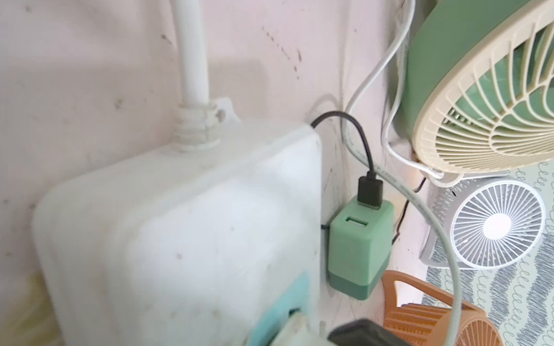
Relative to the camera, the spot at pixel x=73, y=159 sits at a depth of 3 inches.
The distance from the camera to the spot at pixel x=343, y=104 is 7 inches.
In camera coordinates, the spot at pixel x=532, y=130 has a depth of 10 inches.
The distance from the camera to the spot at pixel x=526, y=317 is 24 inches.
